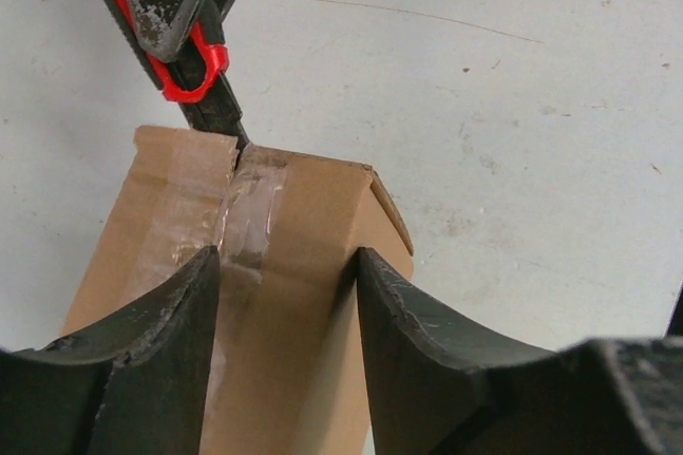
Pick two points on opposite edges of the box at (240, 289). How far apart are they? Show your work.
True size ≈ 8.9 cm
Endpoints: (204, 419), (279, 150)
Apparent size = sqrt((279 - 204)^2 + (419 - 150)^2) = 279 px
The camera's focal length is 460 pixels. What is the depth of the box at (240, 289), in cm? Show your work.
Distance = focal length * true size / apparent size = 460 * 8.9 / 279 = 14.7 cm
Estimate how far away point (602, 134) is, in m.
0.234
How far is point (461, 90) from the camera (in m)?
0.259
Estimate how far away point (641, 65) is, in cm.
23.4
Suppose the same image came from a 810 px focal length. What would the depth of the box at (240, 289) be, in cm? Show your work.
Distance = focal length * true size / apparent size = 810 * 8.9 / 279 = 25.8 cm
